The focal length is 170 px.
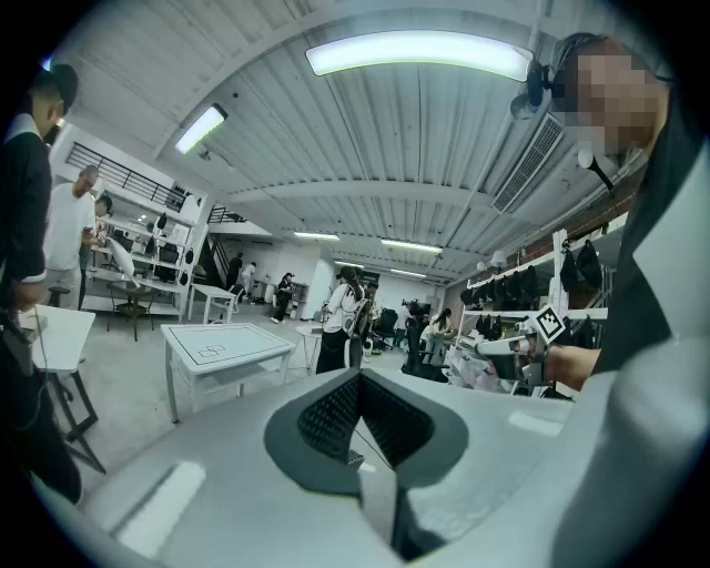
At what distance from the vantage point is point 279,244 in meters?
5.558

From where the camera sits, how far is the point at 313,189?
2.391m

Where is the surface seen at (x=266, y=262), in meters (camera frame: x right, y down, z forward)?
(-3.219, -0.868, 5.541)

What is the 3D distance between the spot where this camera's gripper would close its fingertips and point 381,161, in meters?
2.236

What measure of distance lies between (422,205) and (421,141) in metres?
1.172

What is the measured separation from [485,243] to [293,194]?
3760mm

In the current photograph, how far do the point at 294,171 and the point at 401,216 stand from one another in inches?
77.35

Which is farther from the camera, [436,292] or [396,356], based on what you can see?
[436,292]

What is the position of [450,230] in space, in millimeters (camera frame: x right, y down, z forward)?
(1724, -1035, 2746)

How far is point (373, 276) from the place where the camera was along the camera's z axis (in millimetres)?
5369

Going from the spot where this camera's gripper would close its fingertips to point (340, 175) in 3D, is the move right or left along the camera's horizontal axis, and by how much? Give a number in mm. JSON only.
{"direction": "left", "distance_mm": 251}

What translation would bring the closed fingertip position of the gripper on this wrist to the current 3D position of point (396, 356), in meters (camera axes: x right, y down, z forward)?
(0.995, 1.718, 3.867)

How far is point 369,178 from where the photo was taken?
6.775ft

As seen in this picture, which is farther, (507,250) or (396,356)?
(396,356)

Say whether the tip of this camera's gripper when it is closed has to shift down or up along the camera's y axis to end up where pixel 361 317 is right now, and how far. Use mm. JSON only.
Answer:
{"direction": "down", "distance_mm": 310}

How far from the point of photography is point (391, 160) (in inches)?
66.31

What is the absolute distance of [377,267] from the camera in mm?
5374

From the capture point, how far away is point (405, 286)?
5243 mm

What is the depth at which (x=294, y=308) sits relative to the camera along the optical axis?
539.2 centimetres

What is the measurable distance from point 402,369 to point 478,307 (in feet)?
4.500

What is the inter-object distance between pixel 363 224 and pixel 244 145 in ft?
8.634

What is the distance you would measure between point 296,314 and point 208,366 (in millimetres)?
5043

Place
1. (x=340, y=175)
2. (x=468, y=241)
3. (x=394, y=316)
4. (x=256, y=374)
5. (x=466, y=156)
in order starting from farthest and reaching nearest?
1. (x=394, y=316)
2. (x=468, y=241)
3. (x=340, y=175)
4. (x=466, y=156)
5. (x=256, y=374)

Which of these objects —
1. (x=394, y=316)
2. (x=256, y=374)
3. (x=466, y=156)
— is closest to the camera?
(x=256, y=374)

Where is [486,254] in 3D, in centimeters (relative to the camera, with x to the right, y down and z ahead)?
(300.6, -74.3, 328.2)

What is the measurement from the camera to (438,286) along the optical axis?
5.136 m

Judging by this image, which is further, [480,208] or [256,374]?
[480,208]
